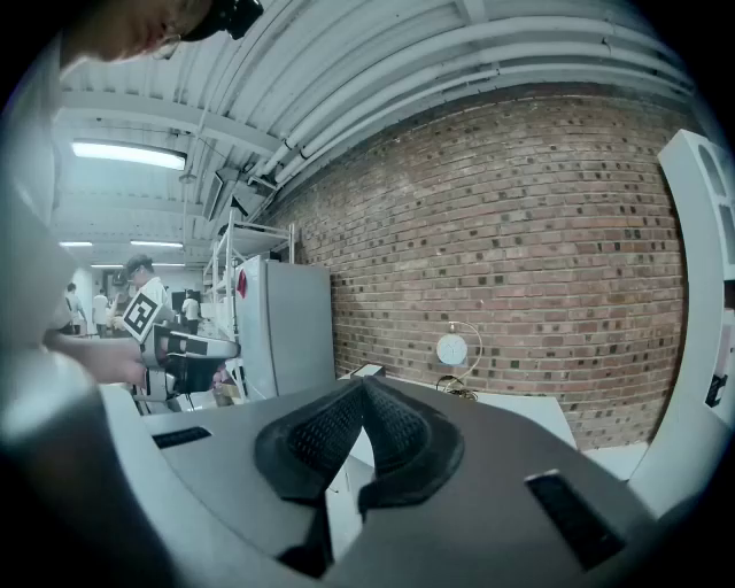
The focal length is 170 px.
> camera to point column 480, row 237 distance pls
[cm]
Around 75.6 cm.
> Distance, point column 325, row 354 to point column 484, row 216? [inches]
Around 51.9 in.
